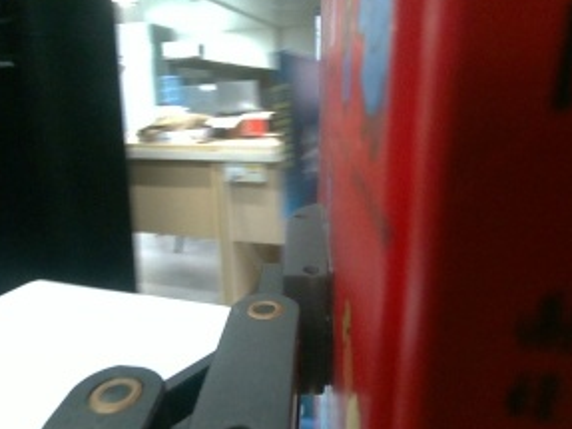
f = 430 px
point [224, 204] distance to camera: 186 centimeters
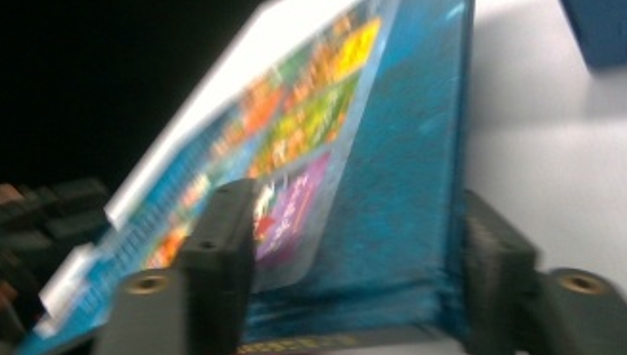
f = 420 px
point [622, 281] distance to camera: 11 centimeters
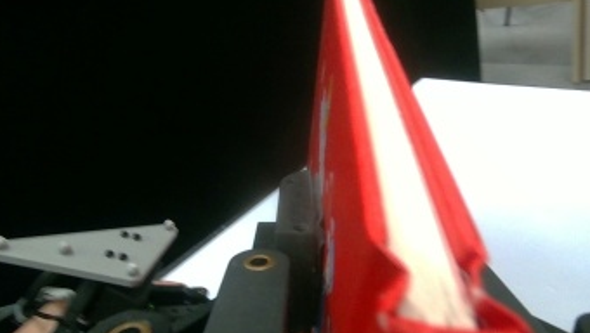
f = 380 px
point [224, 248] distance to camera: 42 centimeters
